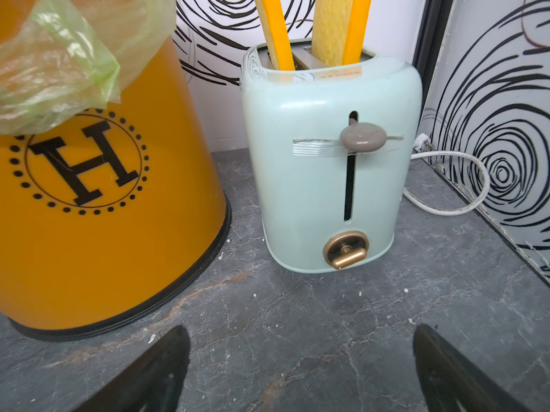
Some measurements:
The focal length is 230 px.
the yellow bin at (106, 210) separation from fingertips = 0.157 m
